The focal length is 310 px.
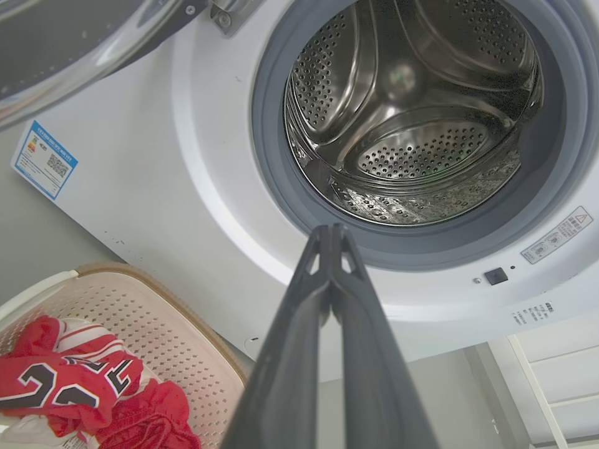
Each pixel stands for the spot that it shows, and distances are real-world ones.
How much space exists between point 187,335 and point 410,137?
22.79 inches

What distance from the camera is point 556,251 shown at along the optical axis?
326 mm

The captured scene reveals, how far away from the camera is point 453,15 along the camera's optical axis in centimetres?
50.8

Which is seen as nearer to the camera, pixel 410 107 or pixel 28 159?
pixel 28 159

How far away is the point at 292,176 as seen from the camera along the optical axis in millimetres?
391

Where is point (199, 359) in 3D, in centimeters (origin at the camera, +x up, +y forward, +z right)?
(-18.8, 45.3, -13.8)

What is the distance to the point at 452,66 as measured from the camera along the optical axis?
56.0cm

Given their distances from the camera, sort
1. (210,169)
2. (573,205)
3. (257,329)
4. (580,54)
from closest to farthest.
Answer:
(580,54), (573,205), (210,169), (257,329)

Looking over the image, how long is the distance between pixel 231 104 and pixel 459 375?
1.406 m

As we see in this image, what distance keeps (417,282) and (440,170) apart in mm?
400

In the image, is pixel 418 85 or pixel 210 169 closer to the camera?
pixel 210 169

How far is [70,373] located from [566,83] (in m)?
0.542

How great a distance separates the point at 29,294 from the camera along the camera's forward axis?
30.3 cm

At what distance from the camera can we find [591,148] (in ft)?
0.839

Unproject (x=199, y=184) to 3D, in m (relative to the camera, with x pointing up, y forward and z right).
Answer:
(0.049, 0.394, -0.122)

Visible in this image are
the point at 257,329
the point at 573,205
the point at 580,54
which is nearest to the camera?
the point at 580,54

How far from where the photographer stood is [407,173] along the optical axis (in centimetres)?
72.7

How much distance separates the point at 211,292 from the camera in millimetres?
510

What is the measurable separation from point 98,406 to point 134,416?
0.085 m

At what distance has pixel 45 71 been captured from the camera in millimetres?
143

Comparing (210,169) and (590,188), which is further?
(210,169)

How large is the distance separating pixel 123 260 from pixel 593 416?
2164 millimetres

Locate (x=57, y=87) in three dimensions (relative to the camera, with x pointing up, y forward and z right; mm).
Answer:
(59, 140, -104)
